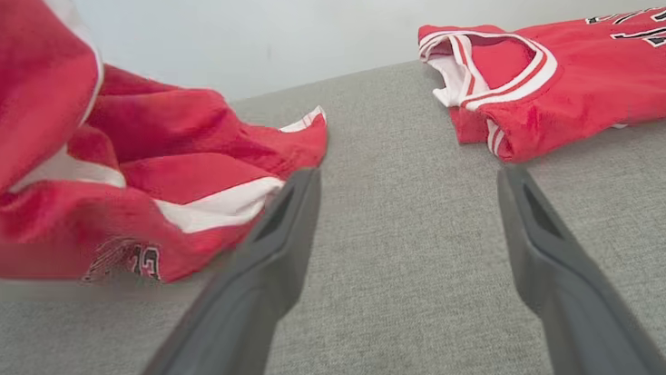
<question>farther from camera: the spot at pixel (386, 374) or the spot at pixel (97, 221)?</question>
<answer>spot at pixel (97, 221)</answer>
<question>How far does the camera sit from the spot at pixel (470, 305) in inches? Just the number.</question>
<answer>7.3</answer>
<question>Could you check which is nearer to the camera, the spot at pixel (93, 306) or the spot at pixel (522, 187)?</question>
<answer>spot at pixel (522, 187)</answer>
